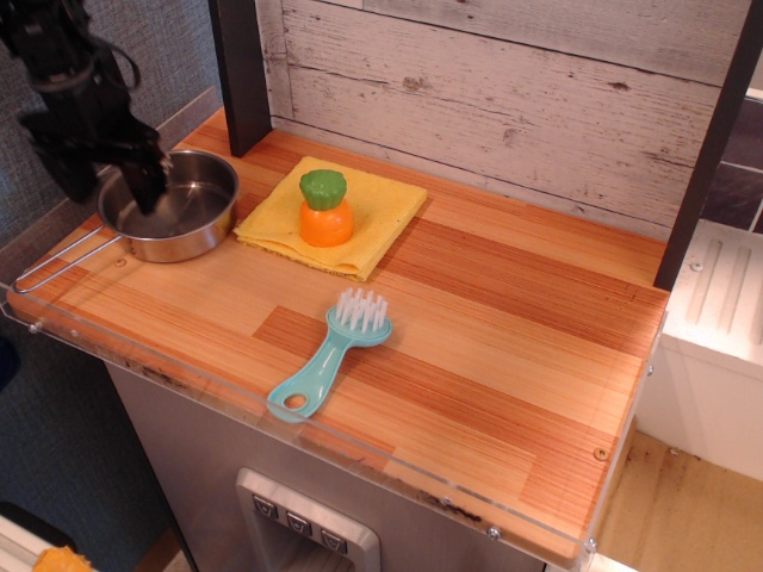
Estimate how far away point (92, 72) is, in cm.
43.9
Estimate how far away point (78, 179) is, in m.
0.51
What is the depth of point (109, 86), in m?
0.47
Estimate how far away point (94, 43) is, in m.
0.46
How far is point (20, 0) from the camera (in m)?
0.42
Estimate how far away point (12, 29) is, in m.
0.41
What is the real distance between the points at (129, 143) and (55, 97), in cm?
5.0
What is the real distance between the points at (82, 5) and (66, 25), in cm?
2.7
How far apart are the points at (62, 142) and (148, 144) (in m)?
0.08
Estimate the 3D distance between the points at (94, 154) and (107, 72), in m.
0.06
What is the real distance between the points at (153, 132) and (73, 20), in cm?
8.0
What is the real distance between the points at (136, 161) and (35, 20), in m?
0.10
